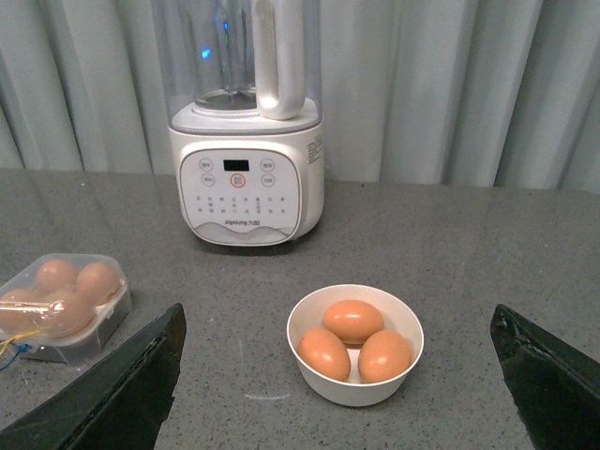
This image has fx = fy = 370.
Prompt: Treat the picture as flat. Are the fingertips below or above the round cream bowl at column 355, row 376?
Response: above

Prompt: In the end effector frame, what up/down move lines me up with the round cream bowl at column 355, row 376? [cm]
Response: 20.7 cm down

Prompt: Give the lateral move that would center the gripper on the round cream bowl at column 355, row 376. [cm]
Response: 4.0 cm right

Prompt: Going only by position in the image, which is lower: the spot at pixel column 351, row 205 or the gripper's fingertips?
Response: the gripper's fingertips

